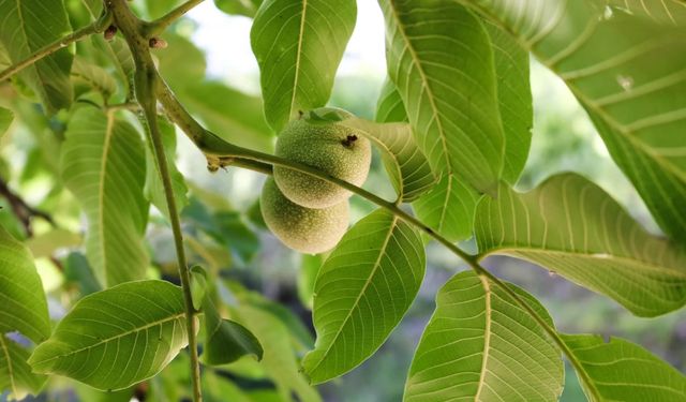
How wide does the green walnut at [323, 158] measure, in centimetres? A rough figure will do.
4
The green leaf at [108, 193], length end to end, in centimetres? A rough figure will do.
9
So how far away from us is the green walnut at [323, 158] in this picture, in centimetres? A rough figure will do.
49
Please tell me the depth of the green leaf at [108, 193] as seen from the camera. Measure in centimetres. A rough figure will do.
59
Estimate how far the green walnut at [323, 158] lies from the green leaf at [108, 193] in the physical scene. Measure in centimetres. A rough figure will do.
15
